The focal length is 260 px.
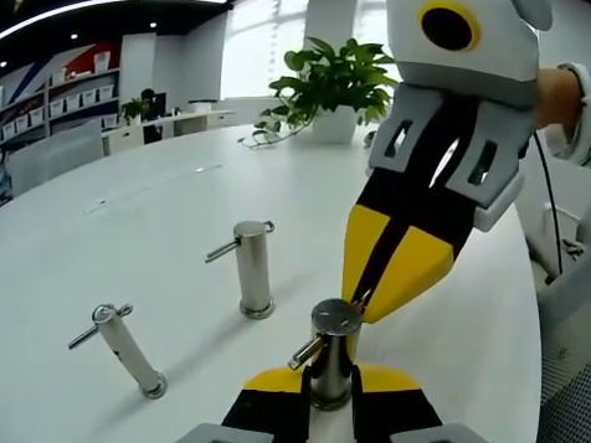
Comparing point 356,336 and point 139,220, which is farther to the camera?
point 139,220

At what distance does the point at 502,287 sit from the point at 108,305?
0.312 metres

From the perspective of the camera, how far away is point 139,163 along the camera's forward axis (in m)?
0.610

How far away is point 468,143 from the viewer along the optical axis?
0.101 meters

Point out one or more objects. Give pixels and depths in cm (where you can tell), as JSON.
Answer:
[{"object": "steel pin", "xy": [333, 345], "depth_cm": 9.0}, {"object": "potted plant", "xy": [333, 83], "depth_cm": 65.9}, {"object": "cotter pin", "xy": [303, 353]}]

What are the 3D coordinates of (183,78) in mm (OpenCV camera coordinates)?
(-2136, -2680, 4051)

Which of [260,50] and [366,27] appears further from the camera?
[260,50]

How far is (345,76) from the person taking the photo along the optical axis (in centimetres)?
65.5

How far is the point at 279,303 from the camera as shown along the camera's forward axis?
0.613 ft

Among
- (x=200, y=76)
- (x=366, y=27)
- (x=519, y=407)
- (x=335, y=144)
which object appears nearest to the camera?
(x=519, y=407)

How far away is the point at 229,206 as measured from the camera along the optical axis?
34.1 centimetres

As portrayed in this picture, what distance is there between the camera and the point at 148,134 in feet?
9.996

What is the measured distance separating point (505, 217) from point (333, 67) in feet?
2.072

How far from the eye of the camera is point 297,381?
0.084m

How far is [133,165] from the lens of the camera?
59.4cm

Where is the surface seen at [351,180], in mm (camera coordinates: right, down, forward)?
(100, -75, 462)

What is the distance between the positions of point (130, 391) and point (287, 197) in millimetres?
308

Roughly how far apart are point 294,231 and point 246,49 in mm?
3842
